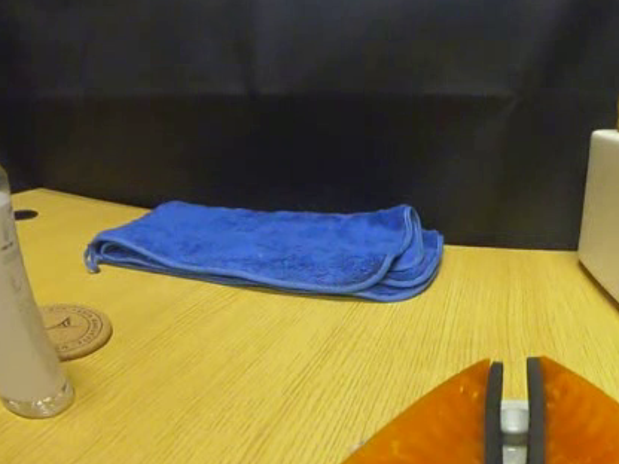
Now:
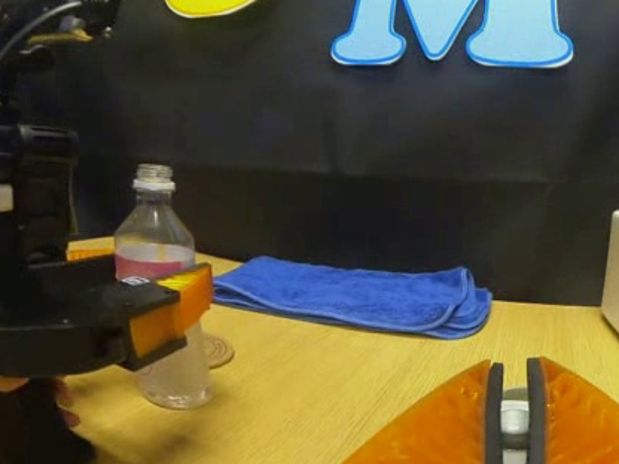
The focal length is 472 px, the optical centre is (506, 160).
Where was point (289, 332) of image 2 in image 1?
[187, 298]
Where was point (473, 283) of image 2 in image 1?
[420, 224]
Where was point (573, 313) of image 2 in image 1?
[545, 262]
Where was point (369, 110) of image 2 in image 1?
[292, 17]
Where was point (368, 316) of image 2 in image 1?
[284, 272]
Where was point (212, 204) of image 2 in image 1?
[110, 143]
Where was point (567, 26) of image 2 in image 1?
out of view
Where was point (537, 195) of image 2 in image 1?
[496, 115]
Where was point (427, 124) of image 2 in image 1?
[360, 30]
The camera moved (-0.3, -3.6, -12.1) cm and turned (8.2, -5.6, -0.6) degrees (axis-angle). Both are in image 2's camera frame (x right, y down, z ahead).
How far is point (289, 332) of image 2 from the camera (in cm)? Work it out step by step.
Same point in image 1: (187, 298)
Lens distortion: too large to triangulate
Depth ~ 43.0 cm
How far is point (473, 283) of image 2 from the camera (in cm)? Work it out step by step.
Same point in image 1: (420, 224)
Lens distortion: too large to triangulate
Depth ~ 64.5 cm
